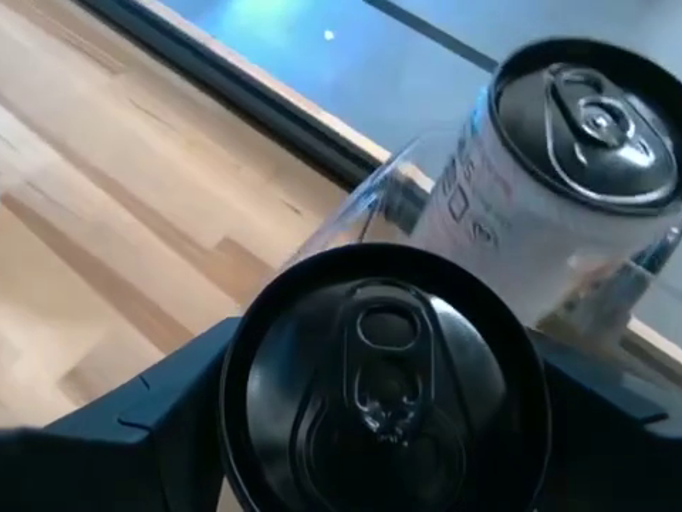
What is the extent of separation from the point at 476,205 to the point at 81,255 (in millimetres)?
221

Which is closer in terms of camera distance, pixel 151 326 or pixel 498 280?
pixel 498 280

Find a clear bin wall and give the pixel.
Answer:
(351,214)

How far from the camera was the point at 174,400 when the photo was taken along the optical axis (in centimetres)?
6.6

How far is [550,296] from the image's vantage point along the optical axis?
0.412ft

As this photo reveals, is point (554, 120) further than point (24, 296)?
No

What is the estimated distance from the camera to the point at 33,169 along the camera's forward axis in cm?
26.9

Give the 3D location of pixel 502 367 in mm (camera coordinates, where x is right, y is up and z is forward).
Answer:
(29, -20, 83)

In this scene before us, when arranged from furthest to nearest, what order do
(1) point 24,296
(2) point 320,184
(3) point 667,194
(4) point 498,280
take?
1. (2) point 320,184
2. (1) point 24,296
3. (4) point 498,280
4. (3) point 667,194

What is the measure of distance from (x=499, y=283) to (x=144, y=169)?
232 millimetres

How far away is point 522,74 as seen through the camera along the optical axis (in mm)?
114

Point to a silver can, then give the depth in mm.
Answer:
[573,157], 102 mm

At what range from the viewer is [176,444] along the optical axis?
0.066 metres

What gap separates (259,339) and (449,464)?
38 millimetres

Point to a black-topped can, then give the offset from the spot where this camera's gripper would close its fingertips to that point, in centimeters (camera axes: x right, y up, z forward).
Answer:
(381, 377), offset (0.0, -0.2, -3.3)

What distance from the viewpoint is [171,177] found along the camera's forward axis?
279 mm

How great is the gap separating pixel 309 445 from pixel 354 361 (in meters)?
0.015

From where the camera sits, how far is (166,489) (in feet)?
0.207

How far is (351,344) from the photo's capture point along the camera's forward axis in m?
0.077

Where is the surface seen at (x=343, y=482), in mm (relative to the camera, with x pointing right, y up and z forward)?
(0, -36, 73)
